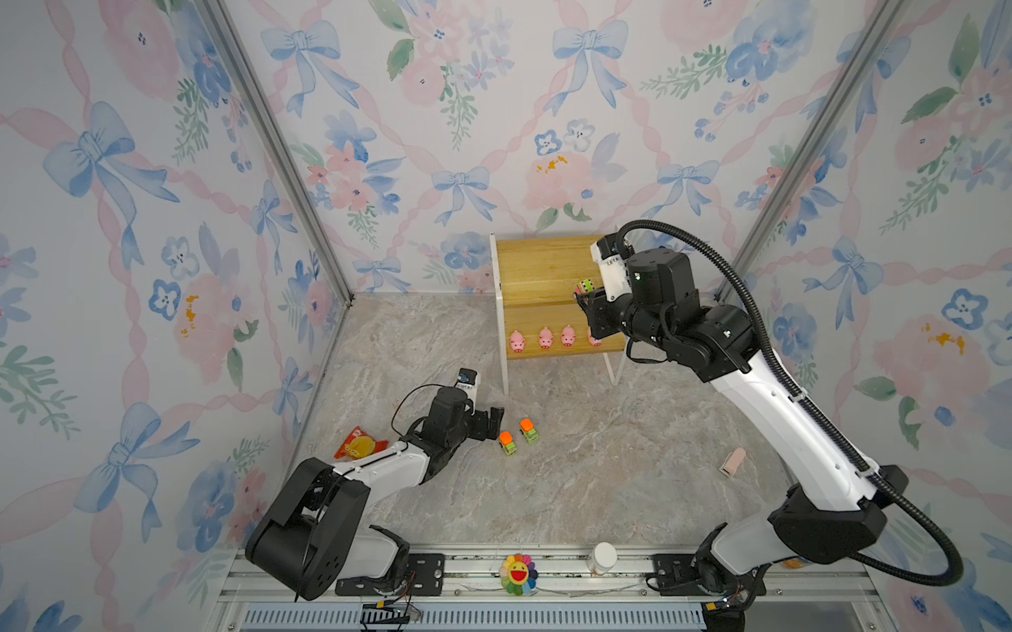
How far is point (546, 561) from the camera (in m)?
0.785
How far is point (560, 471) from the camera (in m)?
0.888
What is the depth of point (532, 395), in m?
1.007
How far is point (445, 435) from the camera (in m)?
0.697
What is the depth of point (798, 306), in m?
0.944
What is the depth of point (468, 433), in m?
0.794
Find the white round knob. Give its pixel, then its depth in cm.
(603, 557), 70.8 cm
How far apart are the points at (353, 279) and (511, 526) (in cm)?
84.7
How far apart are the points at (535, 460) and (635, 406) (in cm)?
29.1
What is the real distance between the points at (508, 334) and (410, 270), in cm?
45.6
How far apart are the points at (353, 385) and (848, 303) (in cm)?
113.7
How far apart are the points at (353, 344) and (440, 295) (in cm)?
29.4
